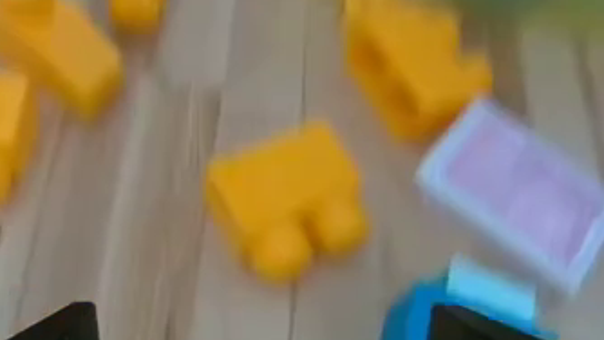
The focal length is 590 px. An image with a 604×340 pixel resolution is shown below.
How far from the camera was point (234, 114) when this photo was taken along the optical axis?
31.5 cm

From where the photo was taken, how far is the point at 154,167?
0.941ft

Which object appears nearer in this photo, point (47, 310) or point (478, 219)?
point (47, 310)

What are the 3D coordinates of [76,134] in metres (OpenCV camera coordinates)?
(-0.113, -0.018, 0.286)

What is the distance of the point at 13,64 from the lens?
290 millimetres

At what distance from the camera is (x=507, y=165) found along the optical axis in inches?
12.40

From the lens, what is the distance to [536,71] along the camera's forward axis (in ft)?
1.253

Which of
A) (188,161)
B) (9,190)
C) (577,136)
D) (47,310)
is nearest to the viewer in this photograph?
(47,310)

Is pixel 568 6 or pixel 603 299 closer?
pixel 603 299

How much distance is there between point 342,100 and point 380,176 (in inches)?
1.97

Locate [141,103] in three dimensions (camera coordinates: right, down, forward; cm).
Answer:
(-8.4, -3.5, 30.4)

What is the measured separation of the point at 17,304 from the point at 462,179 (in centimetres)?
21.8

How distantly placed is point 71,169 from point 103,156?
0.017 meters

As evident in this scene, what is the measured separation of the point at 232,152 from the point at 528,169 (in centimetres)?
15.1

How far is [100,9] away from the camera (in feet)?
1.083

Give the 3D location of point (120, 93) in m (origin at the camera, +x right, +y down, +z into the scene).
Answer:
(-0.096, -0.041, 0.304)

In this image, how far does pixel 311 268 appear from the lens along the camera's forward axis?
279mm

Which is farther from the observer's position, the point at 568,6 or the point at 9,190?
the point at 568,6

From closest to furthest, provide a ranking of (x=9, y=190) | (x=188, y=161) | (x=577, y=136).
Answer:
(x=9, y=190)
(x=188, y=161)
(x=577, y=136)

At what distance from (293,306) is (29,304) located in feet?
0.388

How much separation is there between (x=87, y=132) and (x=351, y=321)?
0.159 meters

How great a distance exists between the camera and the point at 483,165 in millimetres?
311

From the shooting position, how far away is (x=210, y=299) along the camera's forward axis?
0.259 m
